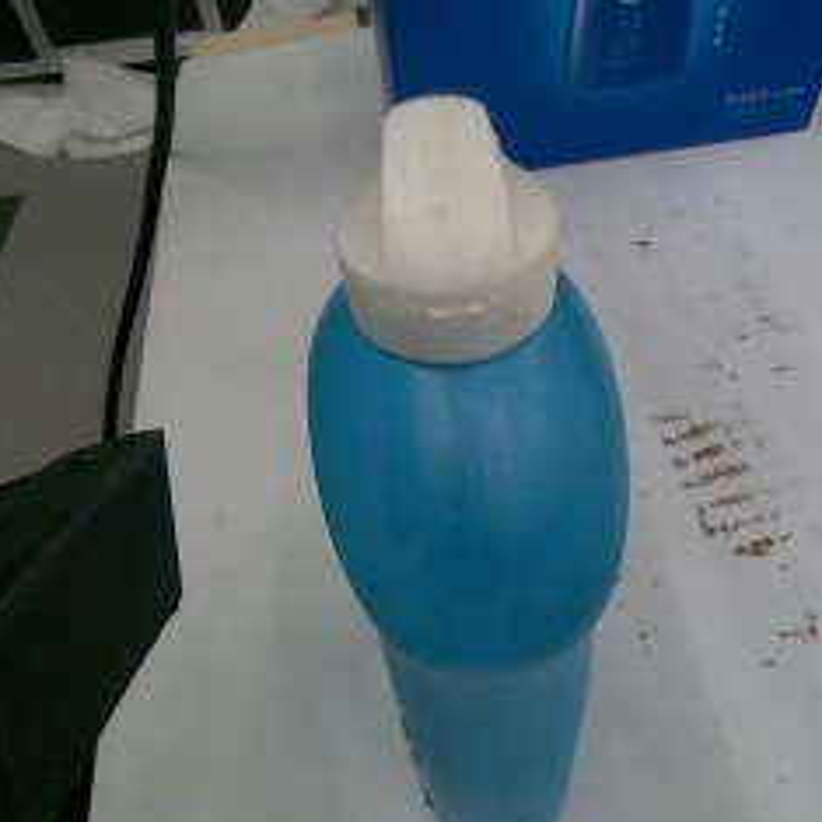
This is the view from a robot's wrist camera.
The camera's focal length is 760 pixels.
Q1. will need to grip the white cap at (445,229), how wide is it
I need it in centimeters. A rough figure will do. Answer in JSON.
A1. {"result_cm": 3}

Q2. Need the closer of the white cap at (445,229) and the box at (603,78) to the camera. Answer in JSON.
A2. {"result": "white cap"}

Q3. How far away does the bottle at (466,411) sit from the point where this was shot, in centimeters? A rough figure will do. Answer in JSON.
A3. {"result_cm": 11}

